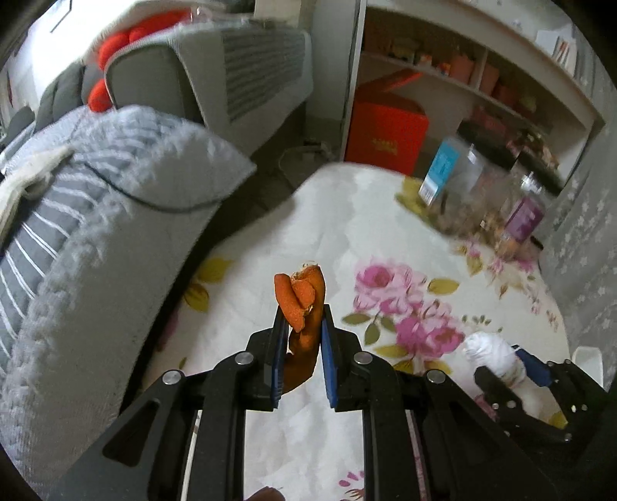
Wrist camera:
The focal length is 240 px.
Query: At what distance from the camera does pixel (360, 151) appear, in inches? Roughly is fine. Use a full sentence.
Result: Pixel (360, 151) appears at a camera distance of 30 inches.
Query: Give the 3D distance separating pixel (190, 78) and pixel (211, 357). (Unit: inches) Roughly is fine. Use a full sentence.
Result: Going straight from pixel (190, 78) to pixel (211, 357) covers 14 inches.
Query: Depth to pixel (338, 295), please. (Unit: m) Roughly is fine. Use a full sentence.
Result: Pixel (338, 295) sits 0.25 metres from the camera.
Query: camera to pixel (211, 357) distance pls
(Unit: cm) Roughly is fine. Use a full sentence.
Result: Pixel (211, 357) has a depth from the camera of 20 centimetres.
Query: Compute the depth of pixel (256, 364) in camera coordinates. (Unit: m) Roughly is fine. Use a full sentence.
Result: Pixel (256, 364) has a depth from the camera of 0.08 metres.
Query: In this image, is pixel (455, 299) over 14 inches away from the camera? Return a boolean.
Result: false
